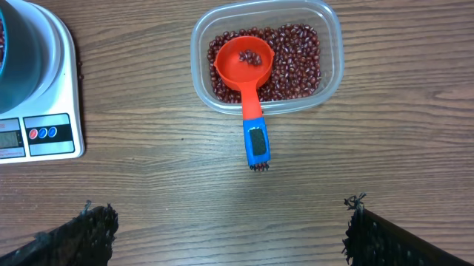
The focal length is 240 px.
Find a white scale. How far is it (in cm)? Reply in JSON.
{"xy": [40, 125], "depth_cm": 32.8}
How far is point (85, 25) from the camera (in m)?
0.347
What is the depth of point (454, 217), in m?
0.301
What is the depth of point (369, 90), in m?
0.312
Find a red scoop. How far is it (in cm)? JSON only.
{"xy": [238, 69], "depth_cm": 29.5}
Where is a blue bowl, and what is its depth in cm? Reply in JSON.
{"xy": [20, 70], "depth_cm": 26.4}
